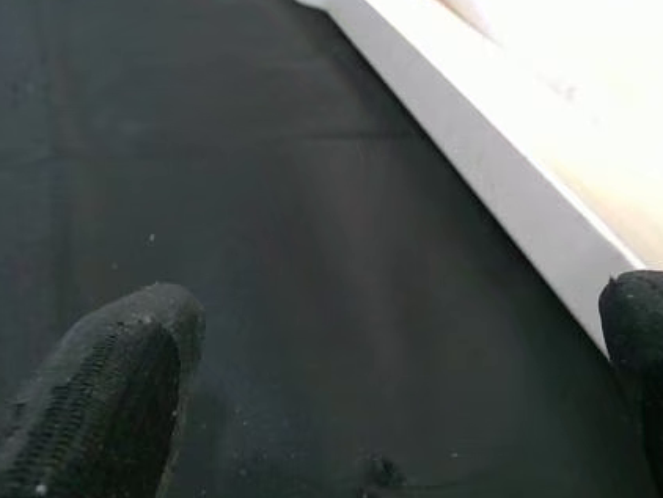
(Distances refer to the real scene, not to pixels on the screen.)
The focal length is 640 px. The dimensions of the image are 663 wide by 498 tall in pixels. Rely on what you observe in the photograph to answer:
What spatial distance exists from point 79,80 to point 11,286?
140 mm

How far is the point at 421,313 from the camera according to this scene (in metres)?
0.204

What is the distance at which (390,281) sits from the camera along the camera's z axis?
213 mm

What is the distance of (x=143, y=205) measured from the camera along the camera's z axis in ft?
0.751

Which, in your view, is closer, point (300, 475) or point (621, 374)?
point (621, 374)

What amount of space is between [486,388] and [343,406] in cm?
4.3

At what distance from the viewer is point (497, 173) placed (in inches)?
9.56

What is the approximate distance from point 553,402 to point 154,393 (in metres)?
0.136

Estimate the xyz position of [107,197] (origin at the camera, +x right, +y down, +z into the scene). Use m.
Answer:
(-0.080, -0.019, 0.231)

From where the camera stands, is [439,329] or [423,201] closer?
[439,329]

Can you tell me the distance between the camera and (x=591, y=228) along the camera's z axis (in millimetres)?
193

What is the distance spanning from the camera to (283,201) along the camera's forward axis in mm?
241

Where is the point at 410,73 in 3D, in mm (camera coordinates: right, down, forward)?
(39, -86, 309)

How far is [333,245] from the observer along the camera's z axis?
224 mm

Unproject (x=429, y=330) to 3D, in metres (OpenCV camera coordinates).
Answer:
(0.031, 0.025, 0.198)

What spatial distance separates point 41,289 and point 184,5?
0.858 feet

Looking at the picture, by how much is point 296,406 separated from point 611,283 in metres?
0.098

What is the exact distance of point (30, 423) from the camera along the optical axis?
64 millimetres

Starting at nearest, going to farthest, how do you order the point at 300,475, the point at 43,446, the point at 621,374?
the point at 43,446 → the point at 621,374 → the point at 300,475

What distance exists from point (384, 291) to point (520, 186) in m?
0.066

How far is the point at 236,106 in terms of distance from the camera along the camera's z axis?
0.297 m

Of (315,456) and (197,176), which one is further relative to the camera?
(197,176)

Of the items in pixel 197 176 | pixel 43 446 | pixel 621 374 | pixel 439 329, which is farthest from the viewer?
pixel 197 176
